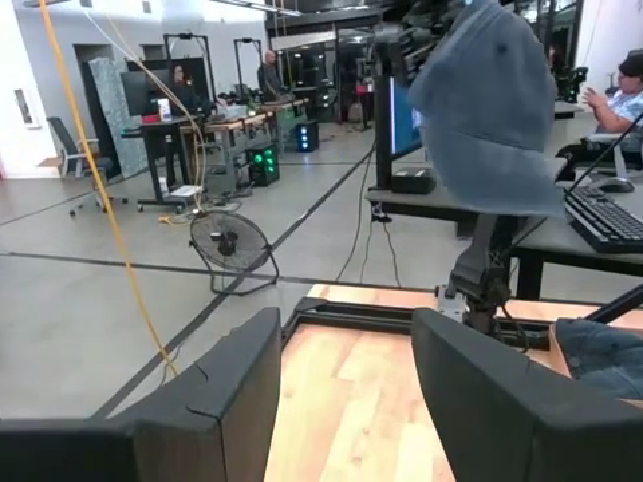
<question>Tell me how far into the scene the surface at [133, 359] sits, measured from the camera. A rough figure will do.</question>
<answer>2.2 m</answer>
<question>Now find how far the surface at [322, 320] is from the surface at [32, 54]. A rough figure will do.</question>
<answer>6.2 m</answer>
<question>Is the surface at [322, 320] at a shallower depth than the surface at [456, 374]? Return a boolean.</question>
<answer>False</answer>
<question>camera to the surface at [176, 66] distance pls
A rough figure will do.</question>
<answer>4.9 m</answer>
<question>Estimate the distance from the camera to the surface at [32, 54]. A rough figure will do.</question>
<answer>5.3 m</answer>
